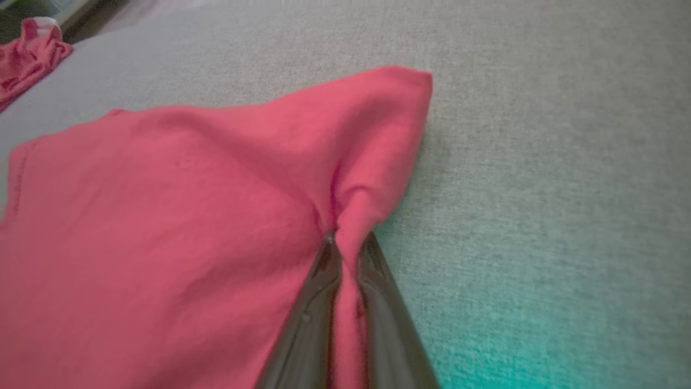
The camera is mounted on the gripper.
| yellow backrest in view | no |
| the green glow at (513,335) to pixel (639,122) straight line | 93 mm |
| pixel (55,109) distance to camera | 241 mm |
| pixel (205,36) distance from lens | 217 mm |
